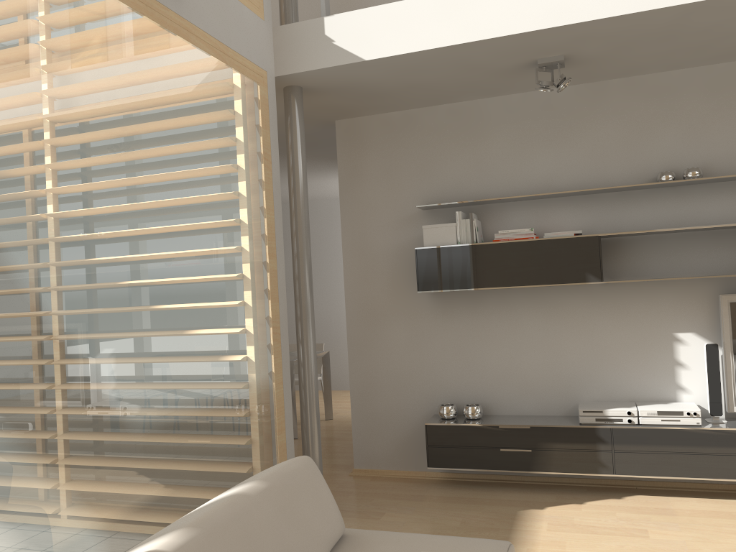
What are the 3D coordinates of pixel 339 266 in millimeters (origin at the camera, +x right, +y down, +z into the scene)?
(-399, -136, 8951)

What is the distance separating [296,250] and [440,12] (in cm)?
162

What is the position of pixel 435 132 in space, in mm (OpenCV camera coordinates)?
(494, -1042, 4632)

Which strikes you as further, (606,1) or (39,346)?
(606,1)

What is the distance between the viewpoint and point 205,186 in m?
3.05

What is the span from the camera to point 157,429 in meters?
2.61

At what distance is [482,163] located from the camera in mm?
4523

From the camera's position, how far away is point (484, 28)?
3.43 metres

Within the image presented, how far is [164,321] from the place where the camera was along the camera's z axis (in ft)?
8.85

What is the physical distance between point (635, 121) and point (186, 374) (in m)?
3.26

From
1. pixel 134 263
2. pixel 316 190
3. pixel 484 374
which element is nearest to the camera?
pixel 134 263

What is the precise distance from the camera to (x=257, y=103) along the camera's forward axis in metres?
3.61

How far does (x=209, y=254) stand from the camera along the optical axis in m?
3.05

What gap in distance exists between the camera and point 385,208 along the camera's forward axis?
15.6 ft

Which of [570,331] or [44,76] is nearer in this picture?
[44,76]

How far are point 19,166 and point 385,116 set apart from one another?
10.2 feet

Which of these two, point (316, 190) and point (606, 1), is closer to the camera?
point (606, 1)

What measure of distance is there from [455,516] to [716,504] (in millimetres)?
1547

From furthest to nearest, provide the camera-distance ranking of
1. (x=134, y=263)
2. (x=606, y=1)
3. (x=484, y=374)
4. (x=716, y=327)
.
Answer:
1. (x=484, y=374)
2. (x=716, y=327)
3. (x=606, y=1)
4. (x=134, y=263)

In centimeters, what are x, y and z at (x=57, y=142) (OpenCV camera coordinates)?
(-107, -46, 220)

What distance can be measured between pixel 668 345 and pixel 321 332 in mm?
5565

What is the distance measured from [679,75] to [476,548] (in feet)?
11.4

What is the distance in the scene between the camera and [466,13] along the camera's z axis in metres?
3.46
